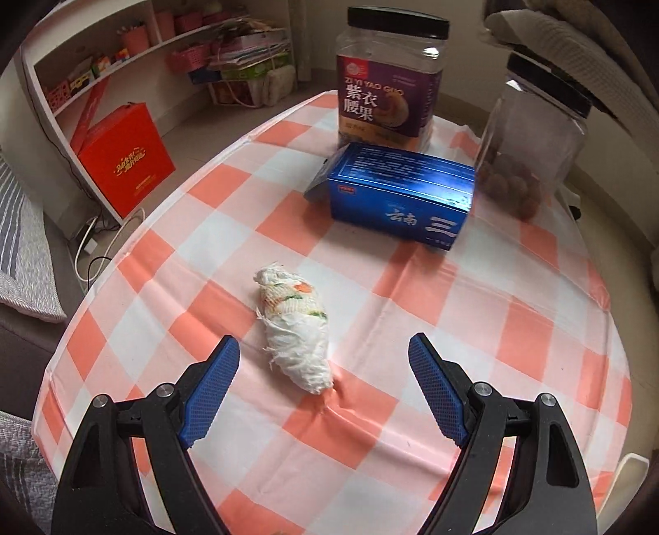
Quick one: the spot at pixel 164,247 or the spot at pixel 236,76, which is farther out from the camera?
Between the spot at pixel 164,247 and the spot at pixel 236,76, the one that lies farther from the camera is the spot at pixel 236,76.

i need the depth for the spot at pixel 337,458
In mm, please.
The z-distance from the camera to the spot at pixel 337,458 is 125 mm.

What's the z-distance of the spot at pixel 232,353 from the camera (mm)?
The camera sees the spot at pixel 232,353 at a depth of 104 mm.

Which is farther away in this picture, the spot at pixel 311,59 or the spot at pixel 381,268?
Comparing the spot at pixel 311,59 with the spot at pixel 381,268, the object at greater depth is the spot at pixel 311,59.

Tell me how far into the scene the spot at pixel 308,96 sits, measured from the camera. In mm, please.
The estimated depth of the spot at pixel 308,96 from the camera is 933 mm.

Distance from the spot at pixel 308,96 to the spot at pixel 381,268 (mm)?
distance from the spot at pixel 381,268 to the spot at pixel 308,96 is roughly 1086 mm

